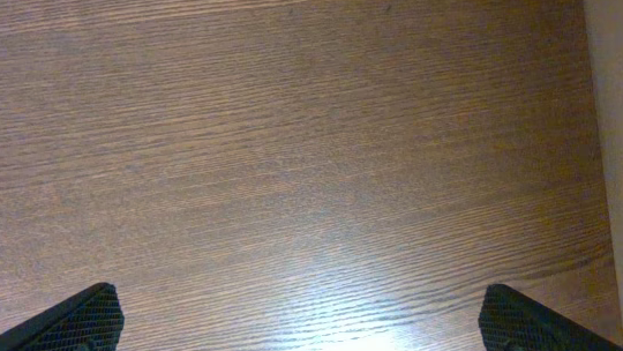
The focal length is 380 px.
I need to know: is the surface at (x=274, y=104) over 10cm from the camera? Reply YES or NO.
YES
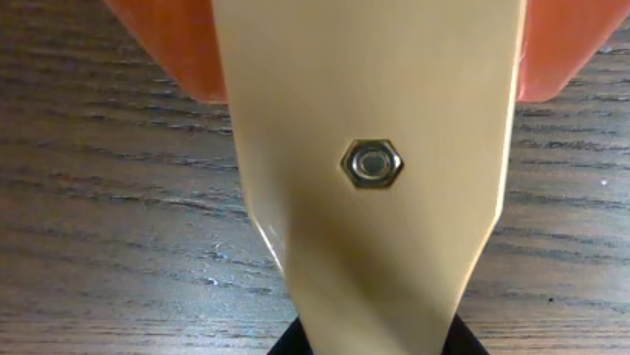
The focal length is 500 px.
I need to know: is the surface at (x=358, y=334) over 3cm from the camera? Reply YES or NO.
YES
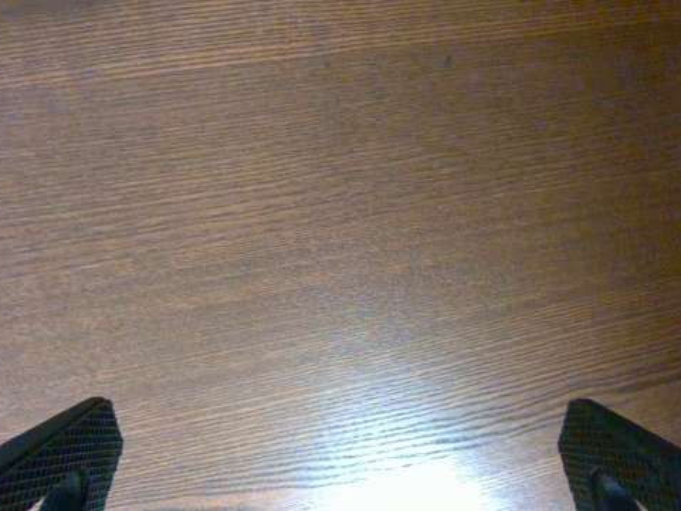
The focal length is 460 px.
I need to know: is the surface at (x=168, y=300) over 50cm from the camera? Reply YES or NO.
NO
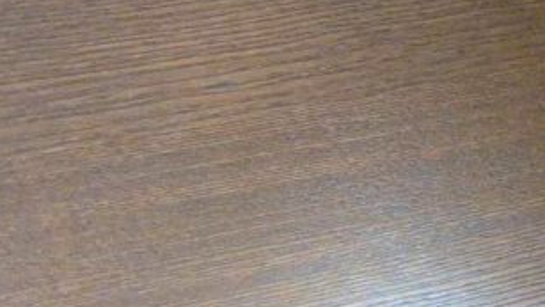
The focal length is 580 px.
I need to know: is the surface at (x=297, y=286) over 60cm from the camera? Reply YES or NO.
NO
